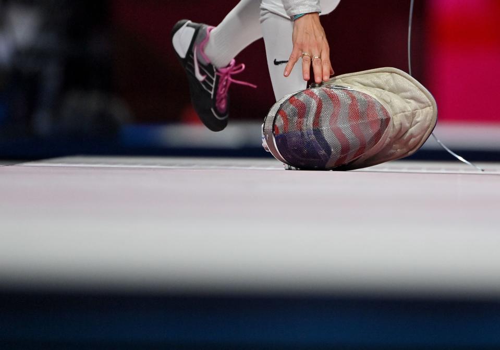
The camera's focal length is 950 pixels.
Q1. Tell me whether the fencing mask is closer to the camera than the black sneaker. (Y/N)
A1. Y

Q2. What depth would a depth sensor at the camera report for the surface at (166, 282) in meters? Leave out the unit.
A2. 1.03

Q3. distance camera the surface at (356, 279)
In meters, please. Leave out the unit.
A3. 1.04

Q4. Quick one: depth of the surface at (92, 253) in meters? Leave out the unit.
A4. 1.06

Q5. Estimate depth: the surface at (71, 252). In meters, please. Leave out the unit.
A5. 1.07

Q6. How far is the black sneaker near (205, 73) from the fencing mask near (351, 121) in meters? Leave out the unit.
A6. 0.65

